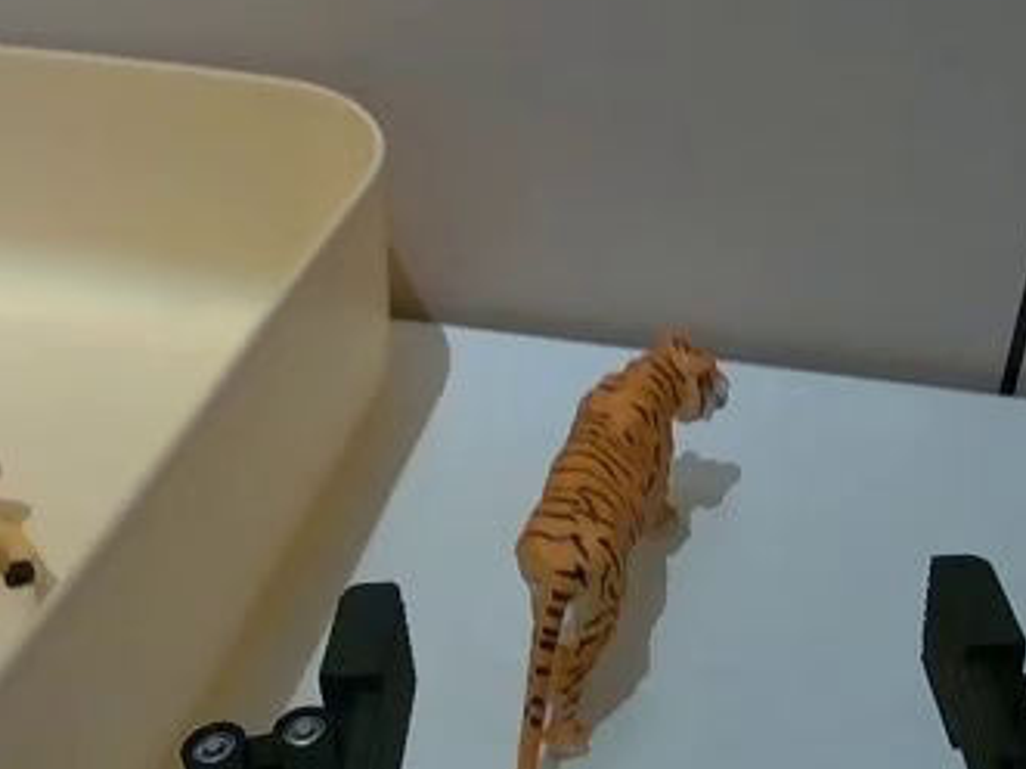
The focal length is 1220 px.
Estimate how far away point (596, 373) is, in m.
0.397
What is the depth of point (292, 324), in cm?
28.6
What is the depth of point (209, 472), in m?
0.255
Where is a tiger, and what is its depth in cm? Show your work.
Pixel: (602, 485)
Opposite edges: (514, 547), (624, 591)
Span in the image = √((624 - 514)² + (591 - 547)²) = 118 px
Physical span ≈ 2.6 cm
Distance from the camera = focal length × physical span / span in the image = 1220 × 2.6 / 118 = 26.9 cm
